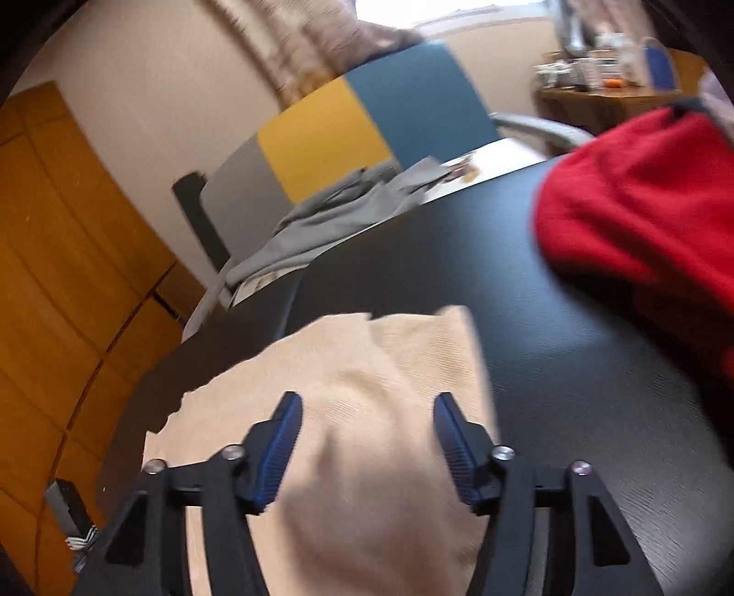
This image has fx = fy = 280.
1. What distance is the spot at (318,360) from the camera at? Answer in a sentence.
It's about 24.3 centimetres away.
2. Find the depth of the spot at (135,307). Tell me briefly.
Roughly 103.7 centimetres from the viewpoint.
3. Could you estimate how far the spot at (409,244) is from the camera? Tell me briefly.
Estimated at 35.8 centimetres.
